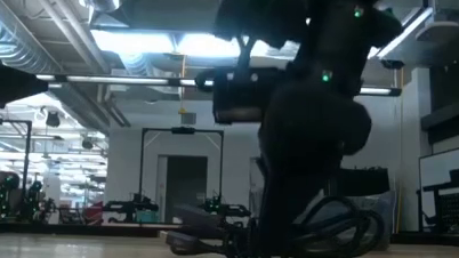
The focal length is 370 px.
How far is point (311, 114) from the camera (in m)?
0.22
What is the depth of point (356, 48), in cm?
29.3
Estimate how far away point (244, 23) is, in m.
0.30
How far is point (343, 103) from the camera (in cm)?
21.9
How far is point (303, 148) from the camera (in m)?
0.26
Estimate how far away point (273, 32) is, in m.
0.30
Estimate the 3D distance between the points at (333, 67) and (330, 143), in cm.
7.0
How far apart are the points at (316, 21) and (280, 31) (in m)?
0.03
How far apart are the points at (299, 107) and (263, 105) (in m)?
0.08
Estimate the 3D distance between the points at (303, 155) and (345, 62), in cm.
9.2
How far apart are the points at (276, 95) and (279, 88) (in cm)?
0.5
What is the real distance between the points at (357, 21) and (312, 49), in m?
0.04
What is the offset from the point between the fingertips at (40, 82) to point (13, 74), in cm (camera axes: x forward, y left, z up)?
-2.5, 1.6, 0.1
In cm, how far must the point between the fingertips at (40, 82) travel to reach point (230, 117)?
21.9
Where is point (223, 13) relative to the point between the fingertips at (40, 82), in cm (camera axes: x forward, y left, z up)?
-10.1, -19.3, 2.9
